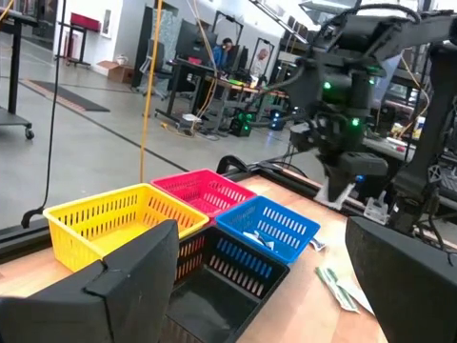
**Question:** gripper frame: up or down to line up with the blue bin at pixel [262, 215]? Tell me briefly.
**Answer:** The gripper should go down.

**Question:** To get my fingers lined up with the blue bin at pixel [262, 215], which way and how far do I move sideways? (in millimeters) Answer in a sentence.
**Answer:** In the left-right direction, the blue bin at pixel [262, 215] is displaced from the claw by 39 millimeters right.

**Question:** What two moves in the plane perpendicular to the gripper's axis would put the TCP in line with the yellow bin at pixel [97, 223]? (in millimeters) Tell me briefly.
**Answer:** The gripper should go 169 millimeters left and 121 millimeters down.

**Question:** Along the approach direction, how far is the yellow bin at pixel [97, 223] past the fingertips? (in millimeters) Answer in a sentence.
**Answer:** The axial distance from the jaws to the yellow bin at pixel [97, 223] is 223 millimeters.

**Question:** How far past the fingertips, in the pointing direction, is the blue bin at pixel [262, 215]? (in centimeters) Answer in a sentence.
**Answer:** The remaining forward travel before the fingers are even with the blue bin at pixel [262, 215] is 36.5 centimeters.

